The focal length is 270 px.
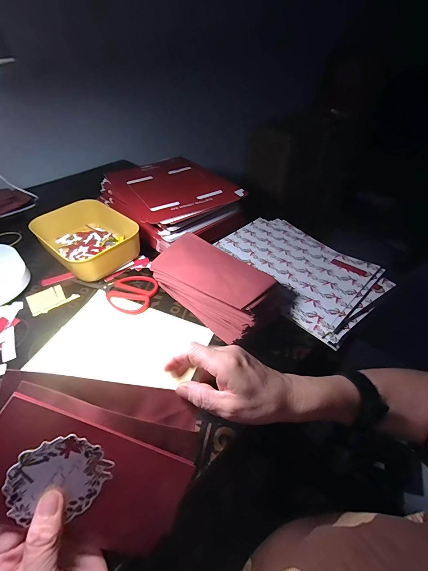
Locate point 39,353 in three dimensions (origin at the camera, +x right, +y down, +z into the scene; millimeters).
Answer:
(-241, 93, 377)

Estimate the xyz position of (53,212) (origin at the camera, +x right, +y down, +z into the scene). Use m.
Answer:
(-0.328, -0.148, 0.556)

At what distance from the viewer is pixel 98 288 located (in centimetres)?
46.8

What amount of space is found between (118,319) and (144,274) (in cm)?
10.3

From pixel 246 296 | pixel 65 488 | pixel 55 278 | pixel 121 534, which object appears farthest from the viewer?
pixel 55 278

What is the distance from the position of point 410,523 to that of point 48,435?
0.311 m

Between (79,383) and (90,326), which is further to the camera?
(90,326)

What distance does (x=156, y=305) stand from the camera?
17.71 inches

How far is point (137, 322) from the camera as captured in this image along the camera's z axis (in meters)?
0.433

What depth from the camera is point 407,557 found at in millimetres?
208

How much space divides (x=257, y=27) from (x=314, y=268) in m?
0.499

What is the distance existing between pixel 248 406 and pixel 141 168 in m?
0.607

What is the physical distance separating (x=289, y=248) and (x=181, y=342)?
279 mm

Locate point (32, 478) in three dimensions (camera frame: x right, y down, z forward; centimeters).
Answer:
(-13.9, 14.8, 20.9)

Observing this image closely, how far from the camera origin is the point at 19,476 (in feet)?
0.679

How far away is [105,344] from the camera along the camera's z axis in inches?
16.04

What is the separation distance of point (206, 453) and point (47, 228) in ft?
1.686

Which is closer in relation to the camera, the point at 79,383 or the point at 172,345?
the point at 79,383

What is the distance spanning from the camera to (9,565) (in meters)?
0.196

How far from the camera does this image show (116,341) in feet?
1.354

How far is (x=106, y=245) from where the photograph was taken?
53.5cm

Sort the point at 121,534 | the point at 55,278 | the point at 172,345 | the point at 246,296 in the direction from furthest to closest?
1. the point at 55,278
2. the point at 172,345
3. the point at 246,296
4. the point at 121,534

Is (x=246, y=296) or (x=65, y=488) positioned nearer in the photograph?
(x=65, y=488)
